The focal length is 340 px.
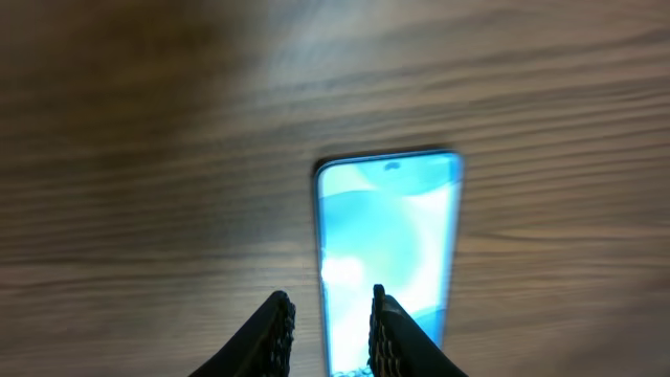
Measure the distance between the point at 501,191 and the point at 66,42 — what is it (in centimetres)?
21.9

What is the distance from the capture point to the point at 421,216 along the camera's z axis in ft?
0.600

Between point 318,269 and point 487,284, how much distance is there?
11.8 centimetres

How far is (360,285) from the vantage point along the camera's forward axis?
192 millimetres

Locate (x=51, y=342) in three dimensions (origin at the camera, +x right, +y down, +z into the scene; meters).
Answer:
(-0.144, 0.078, 0.170)

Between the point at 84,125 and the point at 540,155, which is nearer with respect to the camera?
the point at 84,125

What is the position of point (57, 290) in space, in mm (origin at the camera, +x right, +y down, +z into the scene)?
(-133, 48, 160)

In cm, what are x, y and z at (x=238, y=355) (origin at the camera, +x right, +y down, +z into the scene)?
(-1.8, 3.0, 6.1)

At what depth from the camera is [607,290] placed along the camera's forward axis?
26.1cm

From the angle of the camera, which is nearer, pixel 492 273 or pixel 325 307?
pixel 325 307

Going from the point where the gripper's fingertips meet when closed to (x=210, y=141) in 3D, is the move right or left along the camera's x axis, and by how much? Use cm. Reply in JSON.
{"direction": "left", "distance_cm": 5.5}

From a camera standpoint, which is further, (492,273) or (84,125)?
(492,273)

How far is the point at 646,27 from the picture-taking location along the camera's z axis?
0.181m

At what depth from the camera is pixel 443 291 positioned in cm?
21.9

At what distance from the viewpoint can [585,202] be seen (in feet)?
0.719

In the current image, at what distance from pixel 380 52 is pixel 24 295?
0.200 meters

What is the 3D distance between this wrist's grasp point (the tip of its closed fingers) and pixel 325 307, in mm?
106

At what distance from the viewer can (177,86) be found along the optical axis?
140mm

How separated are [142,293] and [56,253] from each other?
0.042 meters

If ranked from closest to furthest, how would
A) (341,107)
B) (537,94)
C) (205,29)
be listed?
(205,29) < (341,107) < (537,94)

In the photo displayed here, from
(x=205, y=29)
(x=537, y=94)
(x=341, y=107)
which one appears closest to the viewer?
(x=205, y=29)

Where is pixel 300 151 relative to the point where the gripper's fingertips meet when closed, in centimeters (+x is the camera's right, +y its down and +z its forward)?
(-1.6, -5.2, 6.7)

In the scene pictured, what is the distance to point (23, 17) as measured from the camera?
4.73 inches

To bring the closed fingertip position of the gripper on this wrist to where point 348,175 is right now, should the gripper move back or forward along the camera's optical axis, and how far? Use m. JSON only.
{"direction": "forward", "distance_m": 0.069}

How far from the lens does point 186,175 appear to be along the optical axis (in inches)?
6.07

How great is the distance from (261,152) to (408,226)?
8.7 cm

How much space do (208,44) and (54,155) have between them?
0.078m
